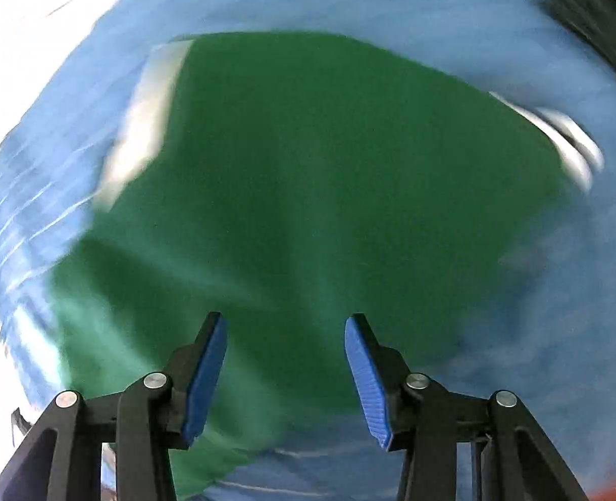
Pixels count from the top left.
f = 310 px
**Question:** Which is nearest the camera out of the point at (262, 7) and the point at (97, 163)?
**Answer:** The point at (262, 7)

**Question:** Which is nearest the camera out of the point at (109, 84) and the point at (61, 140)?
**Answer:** The point at (109, 84)

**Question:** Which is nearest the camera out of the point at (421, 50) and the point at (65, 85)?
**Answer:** The point at (421, 50)

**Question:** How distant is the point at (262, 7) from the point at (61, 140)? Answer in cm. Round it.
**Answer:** 42 cm

